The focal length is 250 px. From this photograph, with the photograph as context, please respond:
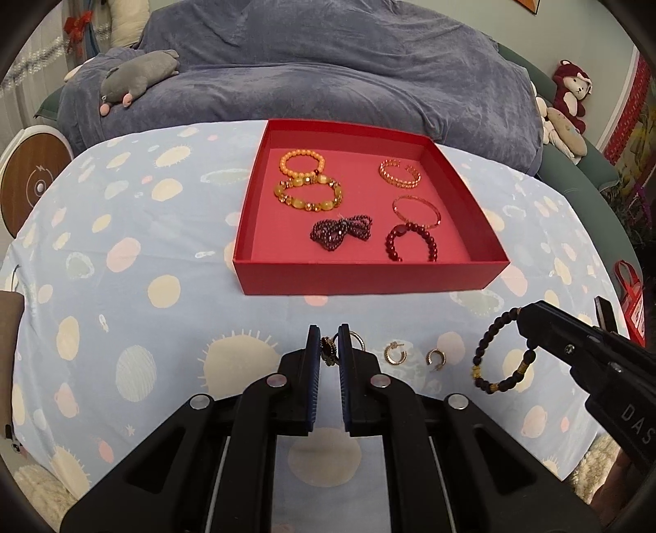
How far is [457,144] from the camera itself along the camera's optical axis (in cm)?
79.2

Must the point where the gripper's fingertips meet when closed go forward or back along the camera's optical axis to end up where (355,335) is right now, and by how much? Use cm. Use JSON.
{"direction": "forward", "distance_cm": 5.8}

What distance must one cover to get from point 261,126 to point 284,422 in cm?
43.8

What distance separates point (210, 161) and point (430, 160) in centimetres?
31.8

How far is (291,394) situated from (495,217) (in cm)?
37.3

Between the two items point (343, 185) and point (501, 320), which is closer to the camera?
point (501, 320)

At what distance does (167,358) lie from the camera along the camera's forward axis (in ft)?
0.520

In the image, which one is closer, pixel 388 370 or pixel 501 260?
pixel 388 370

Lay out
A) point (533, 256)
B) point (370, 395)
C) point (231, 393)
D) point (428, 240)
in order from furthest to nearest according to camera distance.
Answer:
point (533, 256) → point (428, 240) → point (231, 393) → point (370, 395)

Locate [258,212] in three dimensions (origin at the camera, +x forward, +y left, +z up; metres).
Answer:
(0.254, 0.073, 0.056)

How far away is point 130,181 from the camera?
0.270m

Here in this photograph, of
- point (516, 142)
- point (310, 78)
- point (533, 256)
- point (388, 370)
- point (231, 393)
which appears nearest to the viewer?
point (231, 393)

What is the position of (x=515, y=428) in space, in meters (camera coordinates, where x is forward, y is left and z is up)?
(0.147, -0.174, -0.150)

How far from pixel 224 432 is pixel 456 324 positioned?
20.9 centimetres

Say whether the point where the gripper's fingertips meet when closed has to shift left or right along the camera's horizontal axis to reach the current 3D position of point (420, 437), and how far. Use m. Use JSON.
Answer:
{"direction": "right", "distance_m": 0.024}

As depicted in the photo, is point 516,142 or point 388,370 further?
point 516,142

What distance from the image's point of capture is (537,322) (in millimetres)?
94

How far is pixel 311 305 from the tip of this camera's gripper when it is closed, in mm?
74

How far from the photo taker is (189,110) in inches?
25.32

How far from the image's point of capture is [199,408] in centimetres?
6.1

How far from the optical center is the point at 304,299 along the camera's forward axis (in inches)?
8.06

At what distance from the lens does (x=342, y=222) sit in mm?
242

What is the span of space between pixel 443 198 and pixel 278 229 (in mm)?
218

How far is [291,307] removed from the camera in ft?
0.656

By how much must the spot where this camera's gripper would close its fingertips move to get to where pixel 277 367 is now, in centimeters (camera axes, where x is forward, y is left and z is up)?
(4.0, 3.7, -3.9)

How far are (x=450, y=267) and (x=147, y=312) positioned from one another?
0.846 feet

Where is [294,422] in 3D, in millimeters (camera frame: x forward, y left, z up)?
(66, 10, -48)
